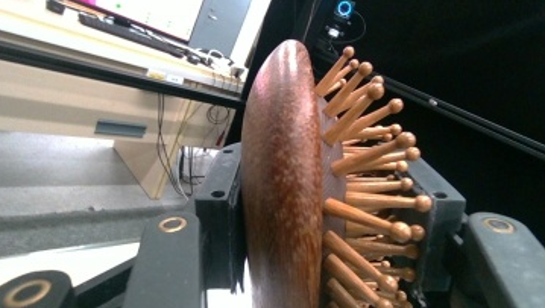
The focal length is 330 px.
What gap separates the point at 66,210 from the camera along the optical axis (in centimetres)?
139.5

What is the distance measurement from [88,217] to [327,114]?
155.7 centimetres

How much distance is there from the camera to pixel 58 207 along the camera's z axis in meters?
1.396

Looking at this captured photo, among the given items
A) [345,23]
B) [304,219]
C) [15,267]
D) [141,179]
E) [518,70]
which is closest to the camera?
[304,219]

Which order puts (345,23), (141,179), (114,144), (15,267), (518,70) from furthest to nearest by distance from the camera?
(114,144) → (141,179) → (345,23) → (518,70) → (15,267)

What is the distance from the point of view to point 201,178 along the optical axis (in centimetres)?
199.9

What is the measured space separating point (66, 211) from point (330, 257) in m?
1.588

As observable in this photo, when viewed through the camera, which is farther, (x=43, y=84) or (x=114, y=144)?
(x=114, y=144)

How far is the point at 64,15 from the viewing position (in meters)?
1.271

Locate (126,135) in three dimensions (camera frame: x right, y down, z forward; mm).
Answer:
(-648, -81, 1477)

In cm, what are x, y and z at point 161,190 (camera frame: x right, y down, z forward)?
(-58.0, 19.1, 174.3)

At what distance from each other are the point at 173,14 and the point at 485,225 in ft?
5.780

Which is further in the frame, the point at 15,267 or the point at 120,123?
the point at 120,123

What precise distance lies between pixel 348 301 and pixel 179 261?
0.143 ft

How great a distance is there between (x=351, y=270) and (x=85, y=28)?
1458 millimetres

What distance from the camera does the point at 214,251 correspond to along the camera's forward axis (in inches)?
3.18

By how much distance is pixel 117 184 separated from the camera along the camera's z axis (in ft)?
5.629

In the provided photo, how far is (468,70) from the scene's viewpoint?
1038mm

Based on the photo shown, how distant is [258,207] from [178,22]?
1758mm

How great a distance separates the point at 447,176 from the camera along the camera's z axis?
3.573 ft

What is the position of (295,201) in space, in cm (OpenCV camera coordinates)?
(0.5, 1.0, 6.7)

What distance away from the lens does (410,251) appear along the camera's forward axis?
8.2 cm

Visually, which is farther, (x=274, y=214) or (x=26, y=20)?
(x=26, y=20)
